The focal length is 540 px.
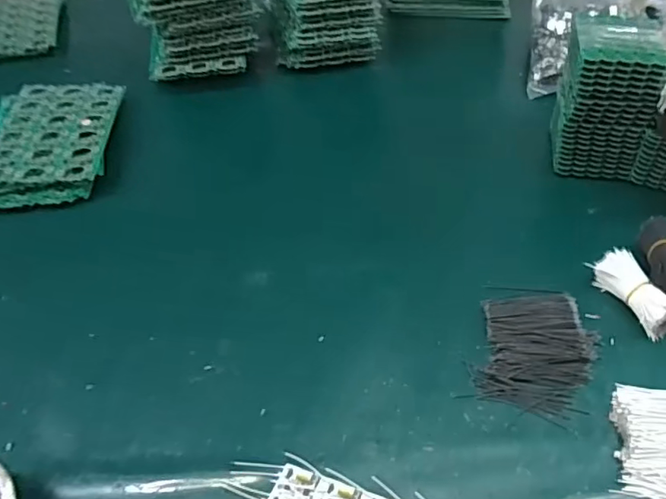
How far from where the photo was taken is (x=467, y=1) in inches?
35.54

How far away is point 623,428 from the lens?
413mm

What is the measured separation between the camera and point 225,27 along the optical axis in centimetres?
76.9

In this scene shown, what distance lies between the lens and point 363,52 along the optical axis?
0.826 m

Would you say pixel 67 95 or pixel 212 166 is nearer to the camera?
pixel 67 95

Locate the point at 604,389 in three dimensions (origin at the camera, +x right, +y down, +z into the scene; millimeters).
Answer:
(243, 125, 445)

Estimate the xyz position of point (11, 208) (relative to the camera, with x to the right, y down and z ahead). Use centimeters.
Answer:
(-33.7, -4.3, 68.2)

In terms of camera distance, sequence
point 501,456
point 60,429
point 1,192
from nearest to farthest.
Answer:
1. point 501,456
2. point 60,429
3. point 1,192

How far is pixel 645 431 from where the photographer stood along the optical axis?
1.320 ft

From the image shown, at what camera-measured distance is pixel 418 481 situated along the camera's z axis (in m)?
0.418

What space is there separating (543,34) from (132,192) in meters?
0.629

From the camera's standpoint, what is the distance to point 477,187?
1148mm

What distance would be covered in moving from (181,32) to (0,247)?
332 mm

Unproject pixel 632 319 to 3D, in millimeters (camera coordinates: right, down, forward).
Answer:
(296, 69, 489)

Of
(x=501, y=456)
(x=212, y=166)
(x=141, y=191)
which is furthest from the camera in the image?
(x=212, y=166)

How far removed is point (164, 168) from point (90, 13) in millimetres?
279

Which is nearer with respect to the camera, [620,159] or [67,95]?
[620,159]

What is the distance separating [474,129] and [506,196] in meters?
0.170

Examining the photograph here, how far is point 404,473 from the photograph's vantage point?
1.394 ft

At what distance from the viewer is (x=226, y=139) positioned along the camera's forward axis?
97.4 centimetres

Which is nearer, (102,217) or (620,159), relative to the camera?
(620,159)

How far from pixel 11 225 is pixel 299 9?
0.432 meters

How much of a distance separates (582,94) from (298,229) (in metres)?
0.666
